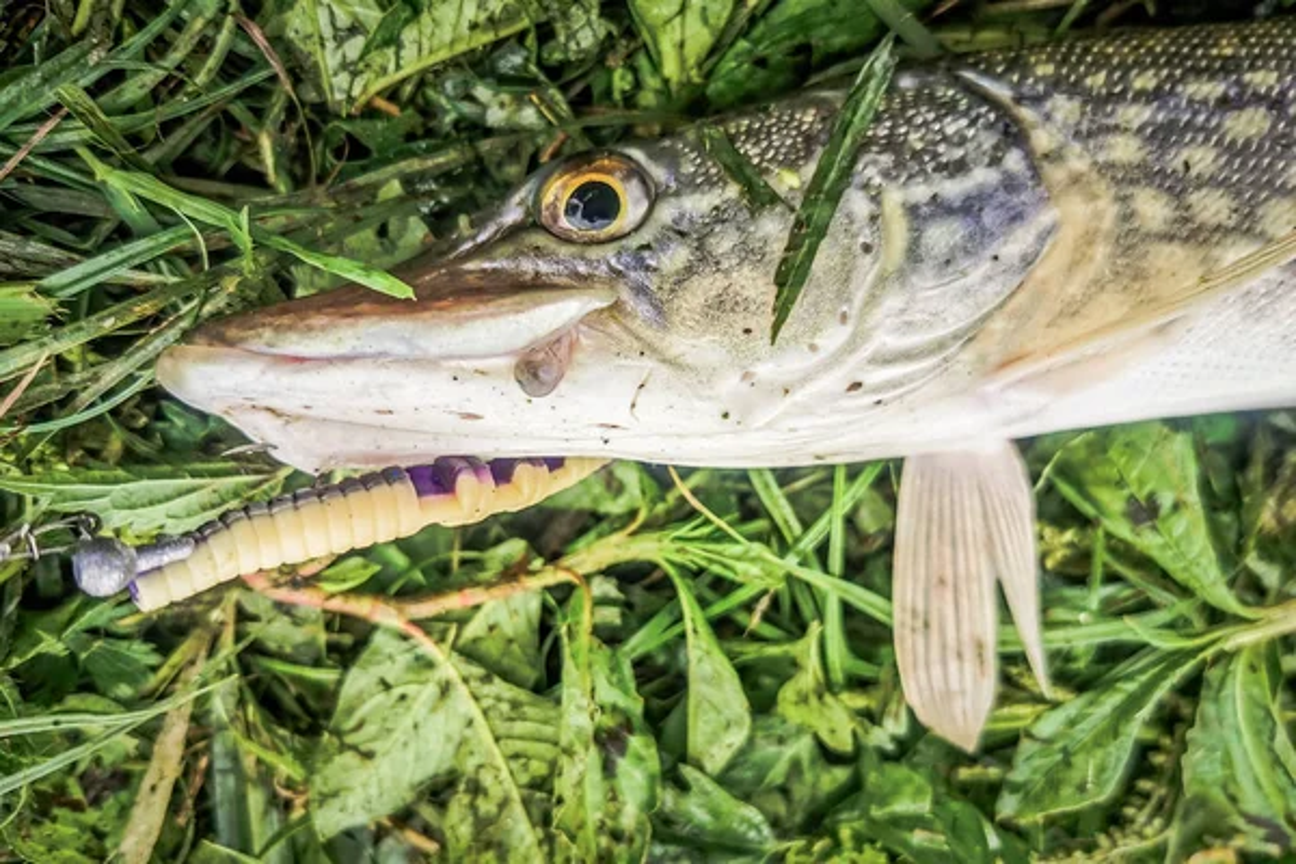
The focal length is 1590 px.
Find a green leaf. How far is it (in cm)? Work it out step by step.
Location: (243, 227)
Endpoints: (83, 158), (411, 297)
Apparent span = sqrt((411 - 83)^2 + (297 - 158)^2) = 356 px
Actual span ≈ 5.0 cm
Depth = focal length * actual span / apparent span = 1590 * 5.0 / 356 = 22.3 cm
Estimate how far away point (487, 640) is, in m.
0.257
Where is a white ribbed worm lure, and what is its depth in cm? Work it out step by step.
Location: (318, 525)
Endpoints: (76, 582), (603, 461)
Apparent span = sqrt((603 - 76)^2 + (582 - 461)^2) = 541 px
Actual span ≈ 7.8 cm
Depth = focal length * actual span / apparent span = 1590 * 7.8 / 541 = 22.9 cm
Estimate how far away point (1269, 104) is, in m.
0.213
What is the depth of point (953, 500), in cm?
23.5
